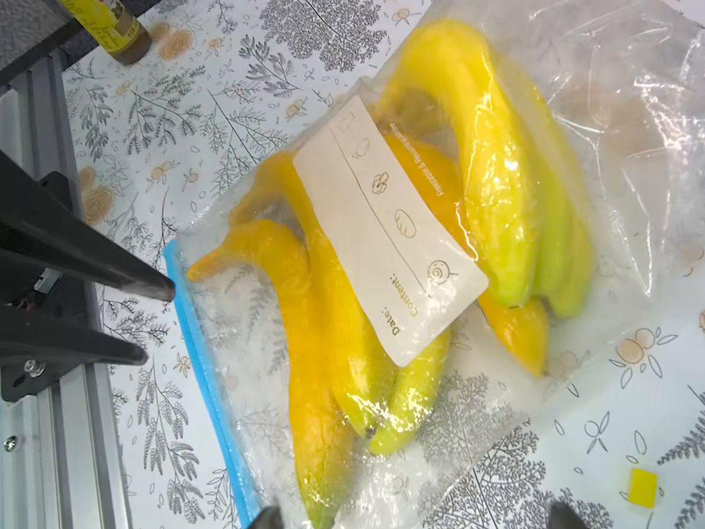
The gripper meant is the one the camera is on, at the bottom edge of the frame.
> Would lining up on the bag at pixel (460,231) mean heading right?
yes
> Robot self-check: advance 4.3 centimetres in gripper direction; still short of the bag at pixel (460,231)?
yes
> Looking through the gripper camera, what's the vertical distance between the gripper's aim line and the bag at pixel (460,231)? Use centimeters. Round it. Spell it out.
up by three centimetres
